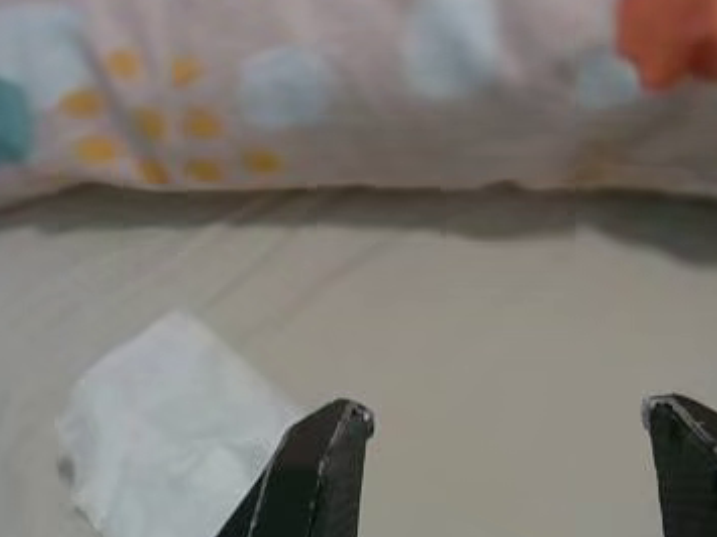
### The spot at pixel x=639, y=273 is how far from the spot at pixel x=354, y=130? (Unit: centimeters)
14.7cm

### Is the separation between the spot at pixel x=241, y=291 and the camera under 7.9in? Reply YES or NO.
NO

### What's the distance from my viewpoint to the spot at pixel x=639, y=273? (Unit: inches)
14.7in

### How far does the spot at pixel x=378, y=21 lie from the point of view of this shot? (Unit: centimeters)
32.4cm

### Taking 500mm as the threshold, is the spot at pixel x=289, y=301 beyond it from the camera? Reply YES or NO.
NO

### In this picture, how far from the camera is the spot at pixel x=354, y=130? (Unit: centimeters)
34.1cm

